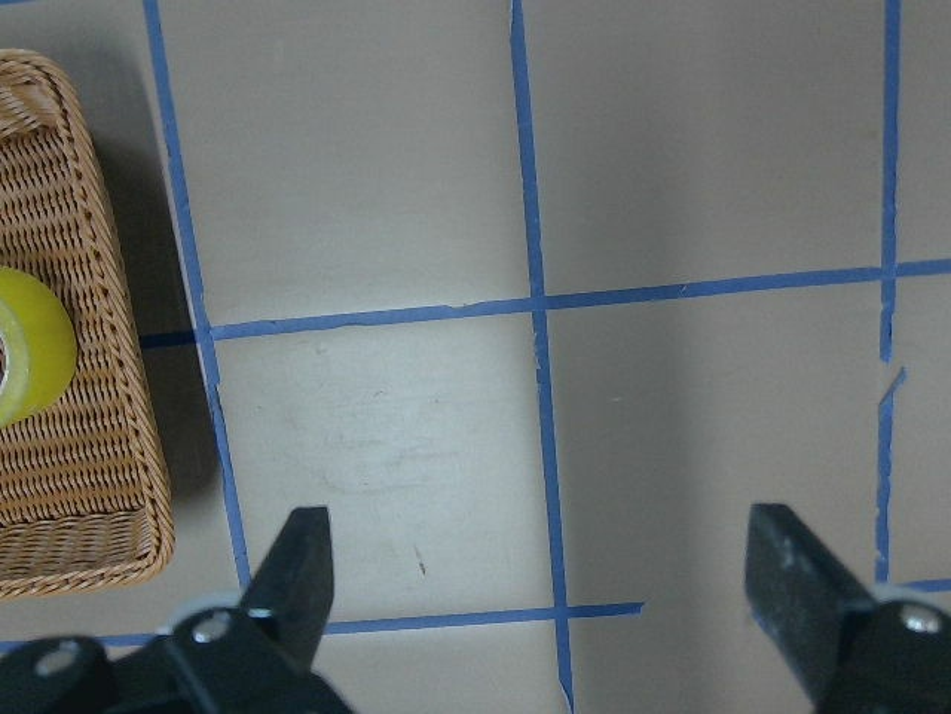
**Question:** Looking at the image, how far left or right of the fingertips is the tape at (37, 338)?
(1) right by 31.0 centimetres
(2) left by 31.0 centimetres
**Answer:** 2

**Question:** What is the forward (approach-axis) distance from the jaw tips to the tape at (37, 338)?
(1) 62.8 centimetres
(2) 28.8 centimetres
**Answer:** 2

